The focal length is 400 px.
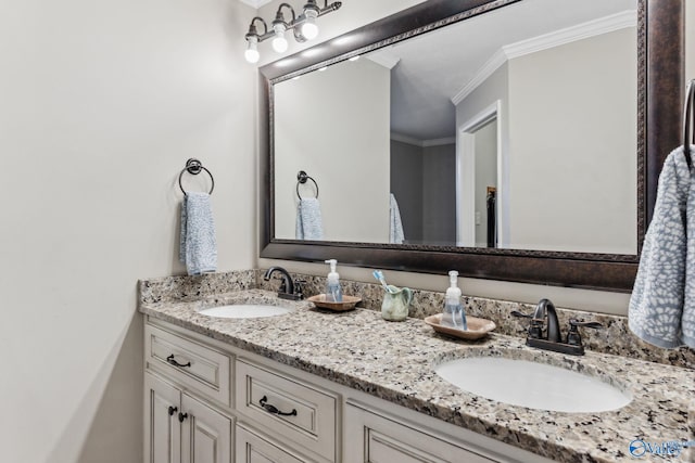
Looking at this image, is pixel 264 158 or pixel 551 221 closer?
pixel 551 221

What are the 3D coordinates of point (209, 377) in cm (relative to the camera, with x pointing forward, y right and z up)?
(133, -46, -49)

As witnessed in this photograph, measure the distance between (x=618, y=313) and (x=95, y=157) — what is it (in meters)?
1.84

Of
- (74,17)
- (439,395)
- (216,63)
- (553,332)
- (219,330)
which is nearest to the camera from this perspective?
(439,395)

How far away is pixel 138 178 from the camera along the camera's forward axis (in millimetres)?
1667

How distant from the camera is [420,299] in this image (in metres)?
1.44

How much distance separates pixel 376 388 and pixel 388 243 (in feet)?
2.64

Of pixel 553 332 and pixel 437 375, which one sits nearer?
pixel 437 375

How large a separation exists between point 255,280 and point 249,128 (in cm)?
79

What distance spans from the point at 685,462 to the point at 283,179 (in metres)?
1.75

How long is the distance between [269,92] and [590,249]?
1.61 meters

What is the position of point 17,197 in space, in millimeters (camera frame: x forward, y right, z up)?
(1382, -1138, 116)

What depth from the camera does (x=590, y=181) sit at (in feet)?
3.65

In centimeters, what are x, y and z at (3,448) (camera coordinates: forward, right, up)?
(136, -117, -74)

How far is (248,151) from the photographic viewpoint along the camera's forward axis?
6.82 ft

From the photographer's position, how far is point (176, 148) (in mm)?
1786

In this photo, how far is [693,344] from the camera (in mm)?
590

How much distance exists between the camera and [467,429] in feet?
2.39

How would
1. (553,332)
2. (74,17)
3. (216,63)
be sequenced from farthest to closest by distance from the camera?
(216,63)
(74,17)
(553,332)

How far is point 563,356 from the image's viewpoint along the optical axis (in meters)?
1.02

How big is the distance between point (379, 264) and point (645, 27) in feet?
3.54

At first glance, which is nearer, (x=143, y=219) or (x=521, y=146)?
(x=521, y=146)

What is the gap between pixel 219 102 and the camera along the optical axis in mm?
1945
